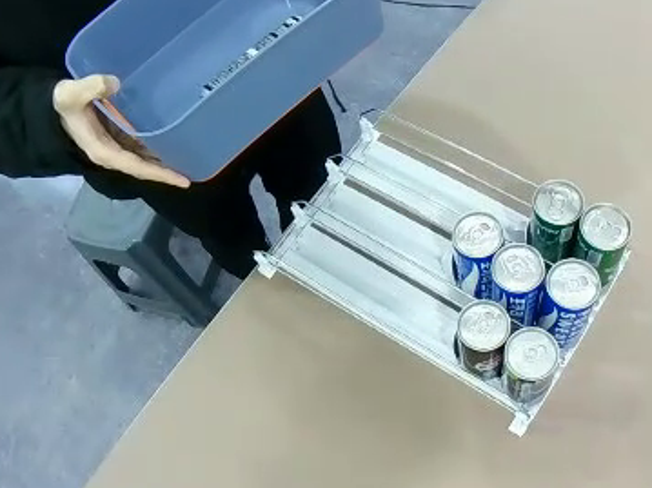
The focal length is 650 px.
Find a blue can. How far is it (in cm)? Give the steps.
Location: (518, 263)
Edge pixels: (493, 285), (542, 285)
Span in pixels = 542 - 493 = 49 px
Actual span ≈ 4.7 cm
Distance from the camera = focal length × actual span / span in pixels = 650 × 4.7 / 49 = 62.3 cm
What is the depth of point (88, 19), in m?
0.629
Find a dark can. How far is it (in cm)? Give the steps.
Location: (485, 327)
Edge pixels: (456, 340), (507, 340)
Span in pixels = 507 - 456 = 51 px
Actual span ≈ 4.9 cm
Distance from the camera = focal length × actual span / span in pixels = 650 × 4.9 / 51 = 62.5 cm
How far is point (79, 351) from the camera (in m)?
1.869
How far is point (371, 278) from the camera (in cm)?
78.2
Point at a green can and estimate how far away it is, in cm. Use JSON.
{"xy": [558, 204], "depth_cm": 62.0}
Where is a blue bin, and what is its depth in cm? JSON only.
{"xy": [251, 17], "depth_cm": 65.8}
